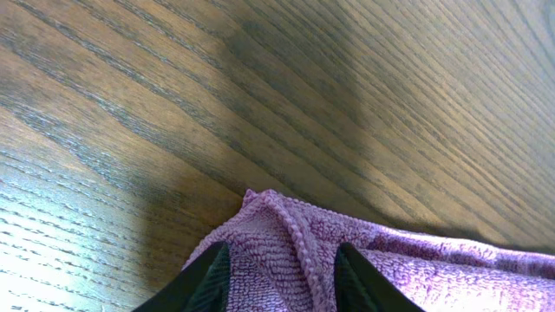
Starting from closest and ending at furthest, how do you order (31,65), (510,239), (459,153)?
(31,65), (459,153), (510,239)

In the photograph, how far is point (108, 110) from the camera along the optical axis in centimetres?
10.1

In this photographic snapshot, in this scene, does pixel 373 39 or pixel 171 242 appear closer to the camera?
pixel 171 242

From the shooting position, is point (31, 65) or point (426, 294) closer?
point (31, 65)

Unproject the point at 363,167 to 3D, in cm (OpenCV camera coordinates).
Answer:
(4.4, 0.6, 14.9)

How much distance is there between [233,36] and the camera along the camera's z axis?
0.120 meters

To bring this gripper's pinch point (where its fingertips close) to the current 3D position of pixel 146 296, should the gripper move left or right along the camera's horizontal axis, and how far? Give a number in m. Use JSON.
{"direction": "left", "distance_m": 0.049}

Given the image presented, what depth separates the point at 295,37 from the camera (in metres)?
0.133

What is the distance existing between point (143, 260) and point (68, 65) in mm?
74

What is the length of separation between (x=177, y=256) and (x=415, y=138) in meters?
0.142

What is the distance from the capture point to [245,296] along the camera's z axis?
10.2 cm

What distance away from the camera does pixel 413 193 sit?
164 millimetres

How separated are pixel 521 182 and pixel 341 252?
20.9 cm

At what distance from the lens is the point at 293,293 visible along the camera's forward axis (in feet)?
0.315

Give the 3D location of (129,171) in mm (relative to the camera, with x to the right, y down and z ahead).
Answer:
(-55, 5, 103)

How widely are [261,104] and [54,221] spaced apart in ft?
0.287

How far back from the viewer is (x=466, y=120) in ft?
0.607

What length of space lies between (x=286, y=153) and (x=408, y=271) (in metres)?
0.079

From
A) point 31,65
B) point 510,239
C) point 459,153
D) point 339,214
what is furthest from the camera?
point 510,239

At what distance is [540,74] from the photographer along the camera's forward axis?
0.741ft

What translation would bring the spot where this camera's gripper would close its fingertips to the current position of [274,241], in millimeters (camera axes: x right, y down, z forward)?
(-1, -4, 3)

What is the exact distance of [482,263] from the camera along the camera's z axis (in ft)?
0.551

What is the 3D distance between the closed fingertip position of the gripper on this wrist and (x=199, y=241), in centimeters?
3.6

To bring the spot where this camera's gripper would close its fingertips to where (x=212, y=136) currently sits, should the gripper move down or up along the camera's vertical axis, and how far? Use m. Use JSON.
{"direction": "up", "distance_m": 0.042}

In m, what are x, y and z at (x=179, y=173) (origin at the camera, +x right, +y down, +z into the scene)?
(-0.040, 0.007, 0.111)

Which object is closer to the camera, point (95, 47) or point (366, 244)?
point (95, 47)

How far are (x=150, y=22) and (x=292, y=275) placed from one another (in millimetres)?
107
